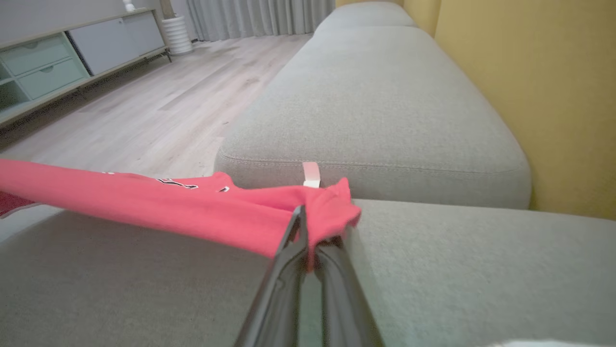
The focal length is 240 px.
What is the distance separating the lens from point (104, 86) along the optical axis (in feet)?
6.825

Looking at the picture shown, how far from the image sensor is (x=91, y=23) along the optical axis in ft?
5.480

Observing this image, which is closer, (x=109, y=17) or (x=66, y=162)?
(x=66, y=162)

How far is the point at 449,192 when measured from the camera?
1.158 ft

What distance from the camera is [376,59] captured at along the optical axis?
2.163 feet

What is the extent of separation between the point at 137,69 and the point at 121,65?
1.852 ft

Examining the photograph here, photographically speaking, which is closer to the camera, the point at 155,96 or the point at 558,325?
the point at 558,325

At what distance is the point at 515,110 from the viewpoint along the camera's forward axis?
439 millimetres

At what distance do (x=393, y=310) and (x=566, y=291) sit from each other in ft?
0.458

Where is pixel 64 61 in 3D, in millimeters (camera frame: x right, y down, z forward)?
(-1694, -914, 1549)

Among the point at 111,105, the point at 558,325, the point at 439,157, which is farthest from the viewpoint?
the point at 111,105

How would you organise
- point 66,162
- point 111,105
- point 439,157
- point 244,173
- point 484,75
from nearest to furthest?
1. point 439,157
2. point 244,173
3. point 484,75
4. point 66,162
5. point 111,105

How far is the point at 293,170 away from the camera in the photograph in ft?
1.293

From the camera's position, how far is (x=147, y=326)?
169 millimetres

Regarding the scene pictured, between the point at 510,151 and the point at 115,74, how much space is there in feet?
10.609

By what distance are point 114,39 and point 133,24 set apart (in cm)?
27.3

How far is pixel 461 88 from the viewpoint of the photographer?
1.663 feet

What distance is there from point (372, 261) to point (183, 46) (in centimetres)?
335.4

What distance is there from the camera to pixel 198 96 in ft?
5.314

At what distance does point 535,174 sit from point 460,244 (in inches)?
11.49

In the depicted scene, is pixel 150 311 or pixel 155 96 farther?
pixel 155 96

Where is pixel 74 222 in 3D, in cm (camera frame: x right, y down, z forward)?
(-27.5, 3.5, 26.8)

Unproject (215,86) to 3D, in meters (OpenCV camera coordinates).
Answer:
(-0.684, -0.783, 1.745)
